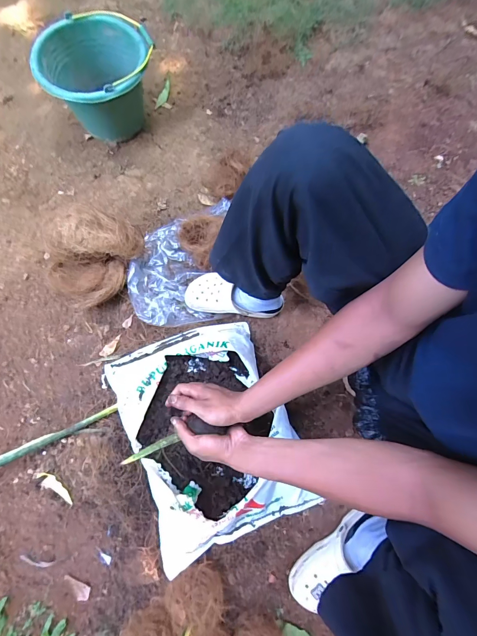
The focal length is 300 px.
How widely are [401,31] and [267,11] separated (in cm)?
49.3

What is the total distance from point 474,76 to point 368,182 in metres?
1.183

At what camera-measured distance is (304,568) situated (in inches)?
22.69

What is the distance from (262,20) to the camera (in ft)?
3.429

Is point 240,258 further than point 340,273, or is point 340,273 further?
point 240,258

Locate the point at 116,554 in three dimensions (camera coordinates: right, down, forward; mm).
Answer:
(-250, 485, 622)

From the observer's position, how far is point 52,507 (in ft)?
2.143

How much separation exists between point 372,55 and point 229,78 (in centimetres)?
50.7

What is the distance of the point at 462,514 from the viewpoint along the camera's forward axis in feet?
0.901

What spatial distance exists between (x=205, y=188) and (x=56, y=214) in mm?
416

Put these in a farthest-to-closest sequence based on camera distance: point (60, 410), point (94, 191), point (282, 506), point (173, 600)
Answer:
point (94, 191)
point (60, 410)
point (282, 506)
point (173, 600)

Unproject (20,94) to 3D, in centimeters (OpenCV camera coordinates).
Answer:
(-70.6, -72.1, 97.8)

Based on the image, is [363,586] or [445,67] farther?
[445,67]

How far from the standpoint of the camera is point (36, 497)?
0.657 meters

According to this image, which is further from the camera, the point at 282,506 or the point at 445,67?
the point at 445,67

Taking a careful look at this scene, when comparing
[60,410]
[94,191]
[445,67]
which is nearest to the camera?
[60,410]

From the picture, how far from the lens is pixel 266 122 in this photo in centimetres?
98.3

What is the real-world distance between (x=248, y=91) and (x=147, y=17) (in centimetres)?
47.4

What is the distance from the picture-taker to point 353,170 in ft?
1.001

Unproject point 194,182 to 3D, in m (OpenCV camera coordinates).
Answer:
(-0.129, -0.392, 0.879)

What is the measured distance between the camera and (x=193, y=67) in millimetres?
1018

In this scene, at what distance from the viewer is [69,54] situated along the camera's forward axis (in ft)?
2.660

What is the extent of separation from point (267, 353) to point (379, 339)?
0.369 metres
